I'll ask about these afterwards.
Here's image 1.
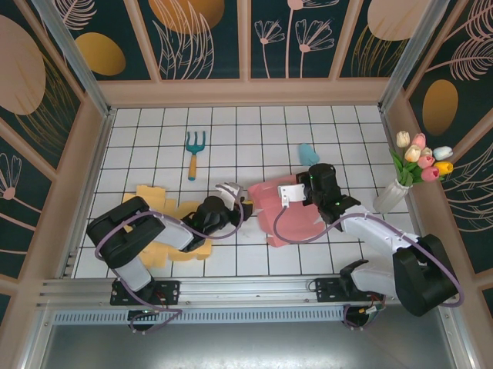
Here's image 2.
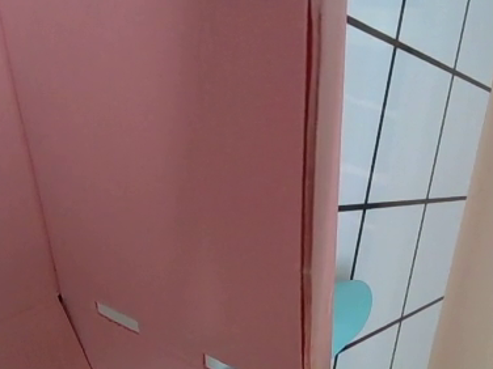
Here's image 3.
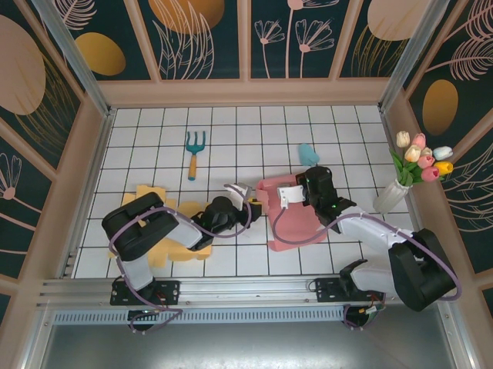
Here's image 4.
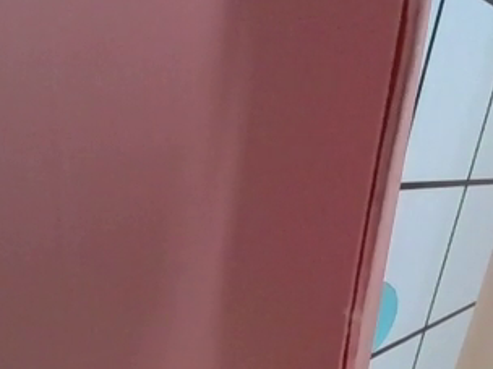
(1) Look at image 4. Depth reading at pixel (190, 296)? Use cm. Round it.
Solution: 14
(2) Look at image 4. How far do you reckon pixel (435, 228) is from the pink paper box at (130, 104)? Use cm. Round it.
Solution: 27
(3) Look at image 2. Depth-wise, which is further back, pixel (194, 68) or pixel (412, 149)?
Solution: pixel (412, 149)
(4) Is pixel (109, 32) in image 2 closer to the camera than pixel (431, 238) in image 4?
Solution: yes
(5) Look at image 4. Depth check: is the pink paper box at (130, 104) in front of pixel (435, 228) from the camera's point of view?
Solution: yes
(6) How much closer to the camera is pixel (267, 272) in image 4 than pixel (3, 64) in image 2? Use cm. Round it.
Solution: 3
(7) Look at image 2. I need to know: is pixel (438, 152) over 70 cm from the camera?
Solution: no
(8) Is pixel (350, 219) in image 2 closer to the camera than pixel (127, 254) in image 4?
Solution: no
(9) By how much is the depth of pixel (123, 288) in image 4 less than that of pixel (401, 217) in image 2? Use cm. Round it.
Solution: 22
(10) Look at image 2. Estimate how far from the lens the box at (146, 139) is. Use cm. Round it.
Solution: 13
